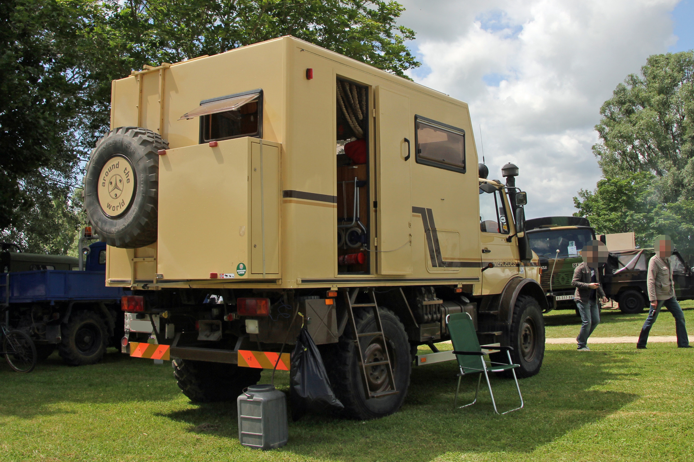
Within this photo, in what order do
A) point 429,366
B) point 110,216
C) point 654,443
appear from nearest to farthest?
point 654,443 < point 110,216 < point 429,366

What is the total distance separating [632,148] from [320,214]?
40.8 m

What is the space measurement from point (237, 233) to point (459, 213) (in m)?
3.42

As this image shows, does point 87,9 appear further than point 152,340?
Yes

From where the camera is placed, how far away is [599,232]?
35719mm

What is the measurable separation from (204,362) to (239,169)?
2.84 m

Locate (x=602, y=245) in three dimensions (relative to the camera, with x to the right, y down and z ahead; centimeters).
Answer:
(533, 30, 1230)

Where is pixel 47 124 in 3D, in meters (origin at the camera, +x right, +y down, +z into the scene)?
(-6.04, -2.16, 11.94)

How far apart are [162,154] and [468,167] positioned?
4.01m

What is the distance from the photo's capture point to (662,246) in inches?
399

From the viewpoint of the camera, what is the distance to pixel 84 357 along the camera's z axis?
11234 mm

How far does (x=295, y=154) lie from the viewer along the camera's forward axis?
17.2 ft

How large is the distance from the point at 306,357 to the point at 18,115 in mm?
9792

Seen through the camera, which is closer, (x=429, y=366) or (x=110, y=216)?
(x=110, y=216)

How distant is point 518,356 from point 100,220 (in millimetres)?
5538

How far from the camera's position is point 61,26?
13.4m

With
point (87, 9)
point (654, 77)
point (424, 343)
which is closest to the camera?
point (424, 343)

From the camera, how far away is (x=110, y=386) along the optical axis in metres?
8.38

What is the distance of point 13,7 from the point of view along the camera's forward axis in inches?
473

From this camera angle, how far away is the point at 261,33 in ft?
44.7

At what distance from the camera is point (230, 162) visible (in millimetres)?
4969

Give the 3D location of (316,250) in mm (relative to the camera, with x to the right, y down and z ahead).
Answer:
(-274, 178, 5328)

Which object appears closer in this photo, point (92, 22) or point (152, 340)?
point (152, 340)
